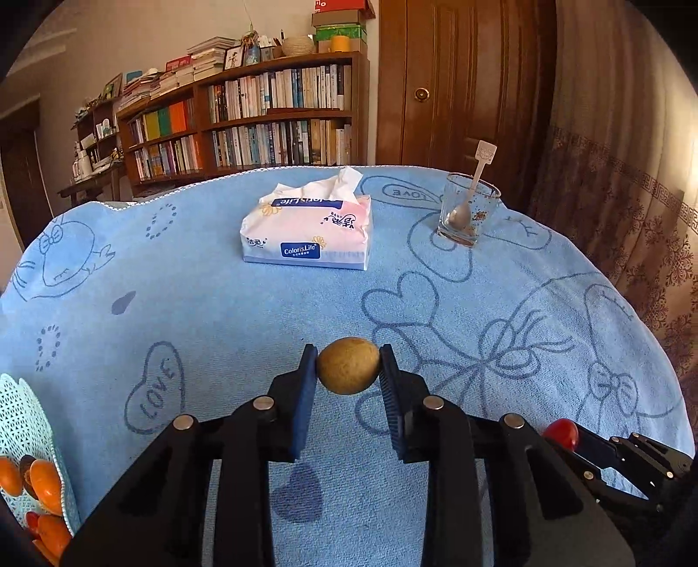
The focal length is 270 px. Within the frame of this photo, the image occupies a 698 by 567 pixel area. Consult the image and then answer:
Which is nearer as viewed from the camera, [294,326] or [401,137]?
[294,326]

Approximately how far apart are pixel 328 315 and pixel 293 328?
31 millimetres

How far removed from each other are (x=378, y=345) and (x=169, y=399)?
0.164m

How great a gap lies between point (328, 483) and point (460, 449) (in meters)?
0.108

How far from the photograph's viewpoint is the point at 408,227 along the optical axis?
1.069ft

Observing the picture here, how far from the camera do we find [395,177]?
1.396 ft

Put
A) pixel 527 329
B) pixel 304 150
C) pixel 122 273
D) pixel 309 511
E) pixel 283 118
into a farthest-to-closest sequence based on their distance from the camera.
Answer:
pixel 304 150 → pixel 283 118 → pixel 122 273 → pixel 527 329 → pixel 309 511

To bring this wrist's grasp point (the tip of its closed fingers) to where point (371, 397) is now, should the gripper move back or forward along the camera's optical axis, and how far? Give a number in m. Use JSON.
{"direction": "forward", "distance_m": 0.037}

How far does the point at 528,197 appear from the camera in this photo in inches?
42.49

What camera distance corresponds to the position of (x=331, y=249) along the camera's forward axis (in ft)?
0.808

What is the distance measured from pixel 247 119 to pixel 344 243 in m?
1.190

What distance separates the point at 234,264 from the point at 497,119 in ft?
4.314

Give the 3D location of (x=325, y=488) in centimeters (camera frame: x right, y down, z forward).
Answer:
(-1.2, 11.5, 12.1)

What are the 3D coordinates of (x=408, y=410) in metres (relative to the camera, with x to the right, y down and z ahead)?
(0.019, 0.037, 0.073)

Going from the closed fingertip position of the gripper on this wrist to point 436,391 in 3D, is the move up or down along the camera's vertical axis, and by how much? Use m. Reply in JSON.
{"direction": "down", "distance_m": 0.039}

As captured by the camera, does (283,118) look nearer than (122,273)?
No

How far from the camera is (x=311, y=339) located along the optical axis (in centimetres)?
20.0

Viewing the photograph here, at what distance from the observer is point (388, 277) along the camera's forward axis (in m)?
0.253

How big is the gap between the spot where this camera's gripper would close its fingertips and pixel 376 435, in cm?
6.3

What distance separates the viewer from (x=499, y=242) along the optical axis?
314 millimetres

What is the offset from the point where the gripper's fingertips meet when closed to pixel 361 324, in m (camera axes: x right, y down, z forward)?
(0.013, -0.004, 0.082)

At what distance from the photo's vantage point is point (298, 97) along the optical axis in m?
0.957

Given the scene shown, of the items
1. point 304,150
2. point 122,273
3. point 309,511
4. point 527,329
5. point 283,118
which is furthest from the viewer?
point 304,150

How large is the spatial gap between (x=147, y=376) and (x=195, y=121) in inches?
58.36

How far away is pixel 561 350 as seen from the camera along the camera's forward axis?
0.186 meters

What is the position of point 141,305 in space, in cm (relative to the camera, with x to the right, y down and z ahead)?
(-20.4, 2.0, 21.2)

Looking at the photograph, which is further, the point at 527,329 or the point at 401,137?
the point at 401,137
